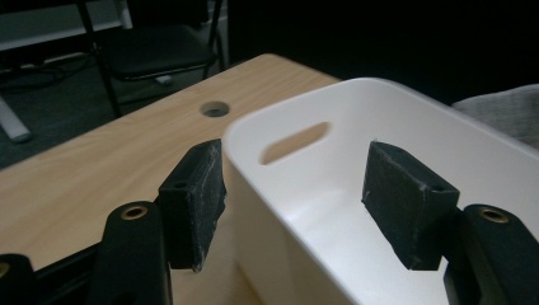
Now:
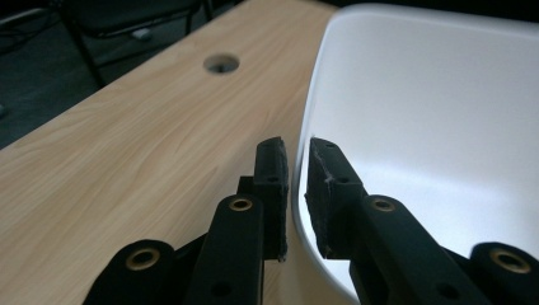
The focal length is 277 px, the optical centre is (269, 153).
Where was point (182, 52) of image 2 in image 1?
[185, 97]
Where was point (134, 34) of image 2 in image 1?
[157, 79]
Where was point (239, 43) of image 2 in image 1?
[233, 94]
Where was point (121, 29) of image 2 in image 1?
[145, 75]
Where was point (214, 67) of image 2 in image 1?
[208, 111]
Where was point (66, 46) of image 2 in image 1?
[97, 85]
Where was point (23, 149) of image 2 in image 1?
[43, 161]
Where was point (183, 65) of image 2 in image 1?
[184, 107]
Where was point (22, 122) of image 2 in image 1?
[44, 147]
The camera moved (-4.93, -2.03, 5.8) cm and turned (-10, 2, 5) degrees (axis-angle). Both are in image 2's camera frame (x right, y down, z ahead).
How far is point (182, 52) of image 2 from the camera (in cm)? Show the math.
Match in image 1: (185, 97)
Lens distortion: small
Corrected for the turn = (185, 97) rotated by (10, -2, -5) degrees = (163, 52)
Disparity in x = 163 - 182 = -19 px
Pixels from centre = 163 - 269 = -106 px
Depth = (focal length * move right - pixels from centre * move ahead) / disparity = (277 * (-4.93) - (-106) * 5.8) / (-19) = (-1365.61 - (-614.8)) / (-19) = -750.81 / (-19) = 39.5 cm
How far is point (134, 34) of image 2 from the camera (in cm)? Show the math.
Match in image 1: (157, 79)
Lens distortion: small
Corrected for the turn = (157, 79) rotated by (10, -2, -5) degrees = (129, 34)
Disparity in x = 129 - 134 = -5 px, too small to triangulate
Depth by eye ≈ 142.2 cm
